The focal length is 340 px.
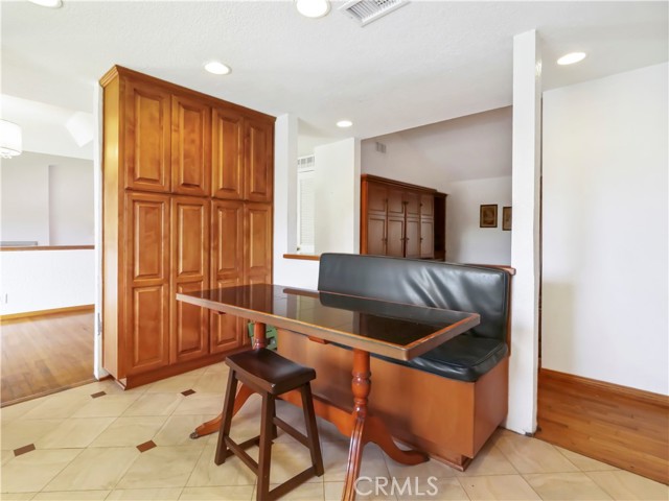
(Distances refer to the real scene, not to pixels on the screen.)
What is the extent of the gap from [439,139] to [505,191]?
1590 millimetres

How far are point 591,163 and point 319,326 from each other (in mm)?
2655

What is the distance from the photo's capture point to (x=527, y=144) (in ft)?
6.75

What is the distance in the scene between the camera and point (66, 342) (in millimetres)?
3668

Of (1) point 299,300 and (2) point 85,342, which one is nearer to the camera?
(1) point 299,300

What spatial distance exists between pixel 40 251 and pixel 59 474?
4.25 metres

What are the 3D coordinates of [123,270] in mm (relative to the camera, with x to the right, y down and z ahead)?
(-1589, 154, 2568)

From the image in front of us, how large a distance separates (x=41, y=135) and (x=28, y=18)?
13.6 ft

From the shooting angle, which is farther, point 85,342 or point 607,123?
point 85,342

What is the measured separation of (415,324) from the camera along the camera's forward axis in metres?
1.43

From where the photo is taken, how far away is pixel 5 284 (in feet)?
14.8

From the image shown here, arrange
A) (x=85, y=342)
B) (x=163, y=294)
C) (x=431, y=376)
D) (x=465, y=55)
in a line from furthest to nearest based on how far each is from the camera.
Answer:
(x=85, y=342) → (x=163, y=294) → (x=465, y=55) → (x=431, y=376)

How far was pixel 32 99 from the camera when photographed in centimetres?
308

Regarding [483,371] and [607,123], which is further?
[607,123]

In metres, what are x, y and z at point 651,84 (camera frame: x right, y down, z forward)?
(2.30, -1.21, 2.46)

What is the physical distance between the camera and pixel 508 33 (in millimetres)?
2080

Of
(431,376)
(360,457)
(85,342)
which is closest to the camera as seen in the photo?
(360,457)

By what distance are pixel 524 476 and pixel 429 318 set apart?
987 millimetres

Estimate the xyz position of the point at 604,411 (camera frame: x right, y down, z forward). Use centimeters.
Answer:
(186, 111, 234)

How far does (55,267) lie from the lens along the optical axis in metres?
4.92

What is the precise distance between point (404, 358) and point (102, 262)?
2.72 m

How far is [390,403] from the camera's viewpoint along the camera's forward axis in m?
1.99

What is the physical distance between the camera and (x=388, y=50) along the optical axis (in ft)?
7.50
